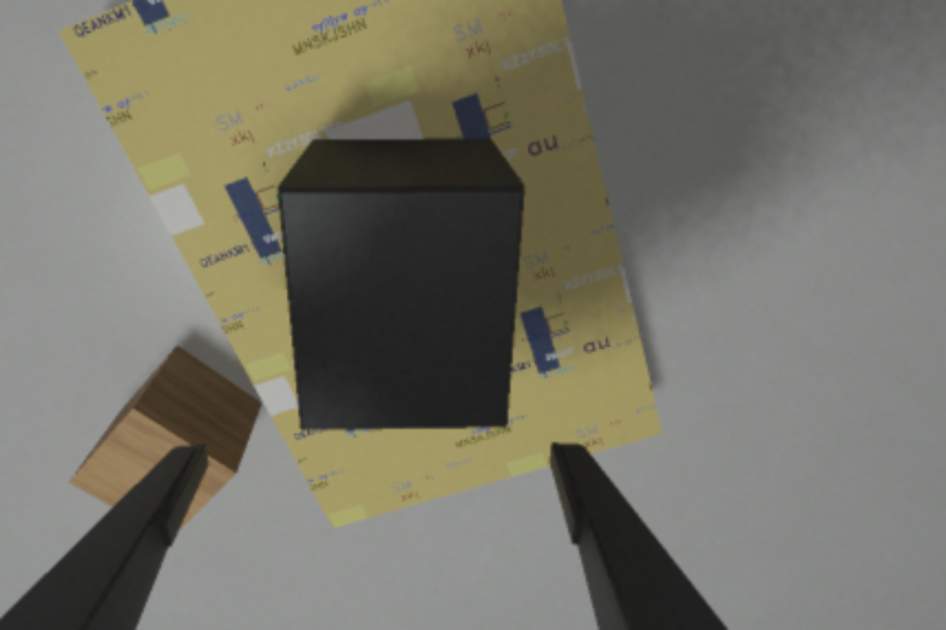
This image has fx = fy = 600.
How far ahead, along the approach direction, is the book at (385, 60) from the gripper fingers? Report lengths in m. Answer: Approximately 0.063 m
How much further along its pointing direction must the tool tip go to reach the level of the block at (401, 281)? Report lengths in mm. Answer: Approximately 11 mm
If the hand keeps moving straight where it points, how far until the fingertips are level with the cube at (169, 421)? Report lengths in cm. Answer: Approximately 4.8 cm
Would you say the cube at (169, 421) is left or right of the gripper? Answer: Left
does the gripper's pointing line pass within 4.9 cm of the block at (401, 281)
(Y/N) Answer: Y
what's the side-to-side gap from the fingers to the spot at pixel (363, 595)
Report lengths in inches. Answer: 0.6 in left
